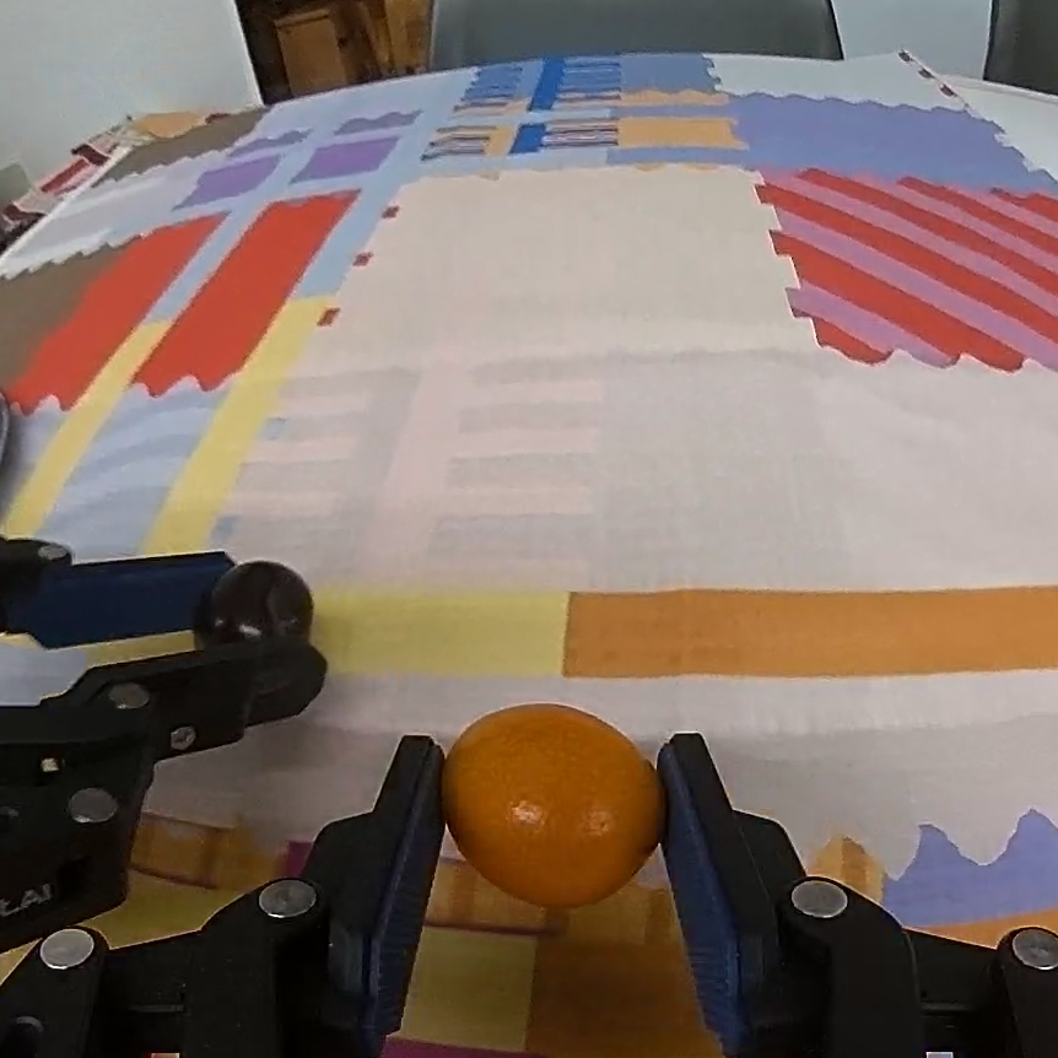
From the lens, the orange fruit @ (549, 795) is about 10 cm away.
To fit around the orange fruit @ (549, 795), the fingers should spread 3 cm.
